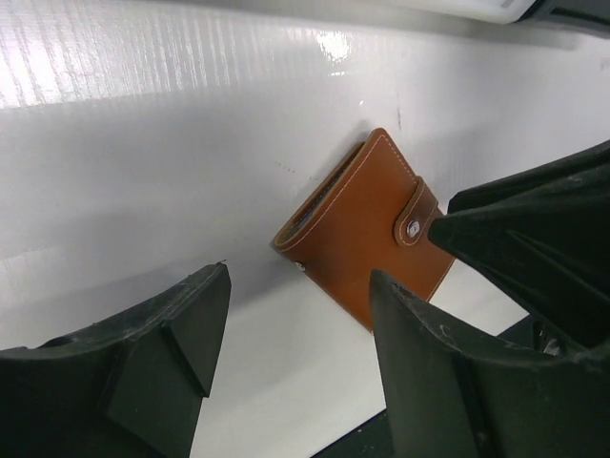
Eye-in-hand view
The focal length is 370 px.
Let me know the depth of the surface at [386, 219]. Round it.
Seen from the camera, the surface at [386, 219] lies at a depth of 0.20 m.
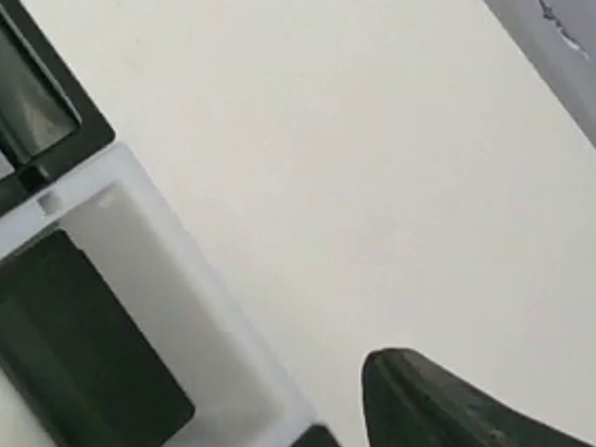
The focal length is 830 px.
Let me know the depth of the surface at [233, 378]. Round it.
Seen from the camera, the surface at [233, 378] lies at a depth of 0.30 m.
